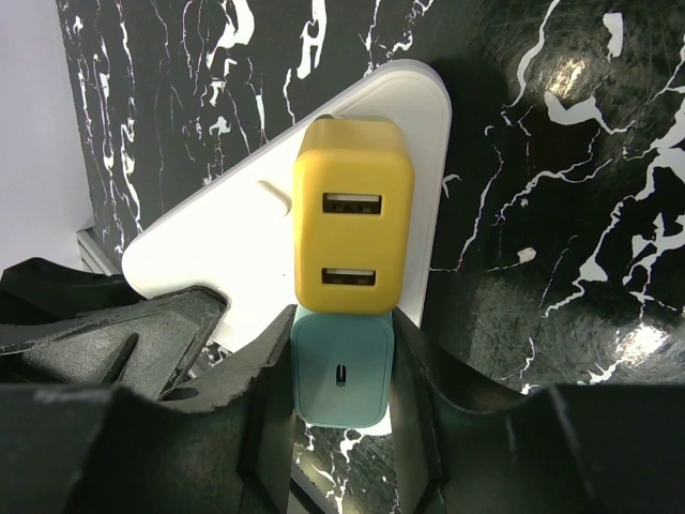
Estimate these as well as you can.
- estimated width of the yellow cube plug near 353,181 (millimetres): 26
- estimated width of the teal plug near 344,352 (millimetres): 27
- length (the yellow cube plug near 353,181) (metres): 0.048
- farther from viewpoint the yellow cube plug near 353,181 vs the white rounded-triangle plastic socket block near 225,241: white rounded-triangle plastic socket block
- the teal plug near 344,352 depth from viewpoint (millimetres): 113
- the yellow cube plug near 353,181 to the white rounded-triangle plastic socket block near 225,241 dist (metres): 0.072
